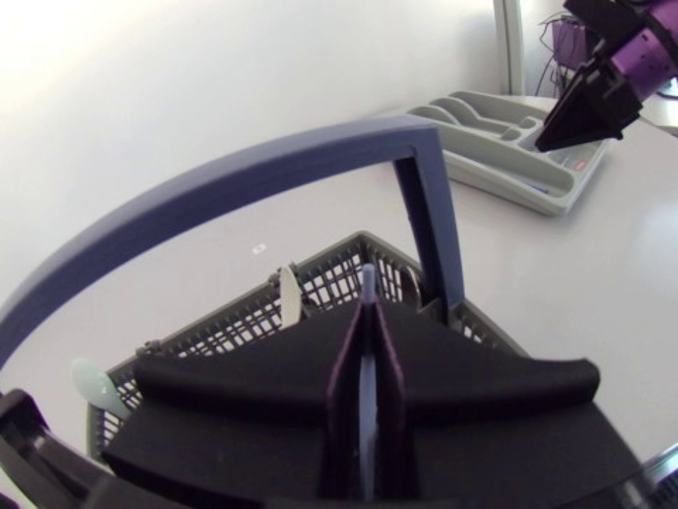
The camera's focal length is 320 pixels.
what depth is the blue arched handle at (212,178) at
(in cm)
About 6.7 centimetres from the camera.

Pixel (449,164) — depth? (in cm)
41.2 centimetres or so.

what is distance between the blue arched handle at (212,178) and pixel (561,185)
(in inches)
The distance is about 16.9 inches.

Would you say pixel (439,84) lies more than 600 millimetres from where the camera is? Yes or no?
Yes

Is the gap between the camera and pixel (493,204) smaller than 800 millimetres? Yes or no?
Yes

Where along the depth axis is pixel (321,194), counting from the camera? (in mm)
Roughly 497 millimetres from the viewpoint.

